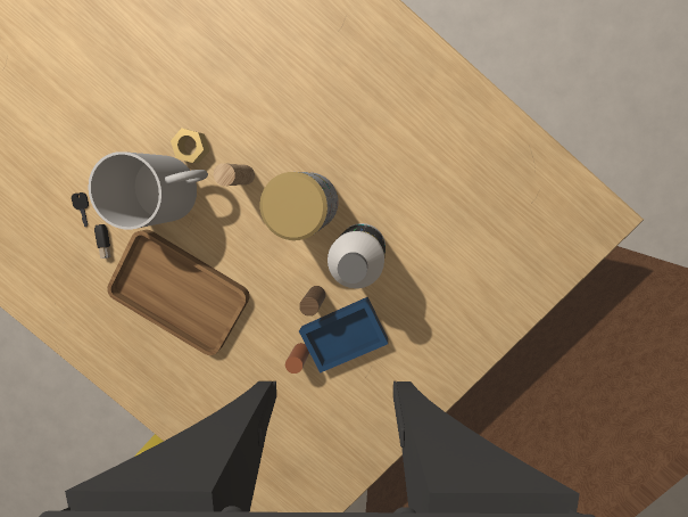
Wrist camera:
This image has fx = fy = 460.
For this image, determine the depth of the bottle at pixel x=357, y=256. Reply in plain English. I'd estimate 45.9 cm.
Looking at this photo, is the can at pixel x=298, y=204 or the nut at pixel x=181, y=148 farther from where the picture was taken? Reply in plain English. The nut is further.
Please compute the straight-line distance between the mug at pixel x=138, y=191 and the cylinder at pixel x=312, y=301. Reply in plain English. They're about 28.2 cm apart.
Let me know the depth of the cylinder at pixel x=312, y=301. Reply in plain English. That's 56.1 cm.
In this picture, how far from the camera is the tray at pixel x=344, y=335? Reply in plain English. I'd say 62.6 cm.
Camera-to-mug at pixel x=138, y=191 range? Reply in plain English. Its depth is about 62.0 cm.
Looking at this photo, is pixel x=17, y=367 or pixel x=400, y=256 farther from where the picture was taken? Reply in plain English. Pixel x=17, y=367 is farther.
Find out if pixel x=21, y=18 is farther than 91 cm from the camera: No
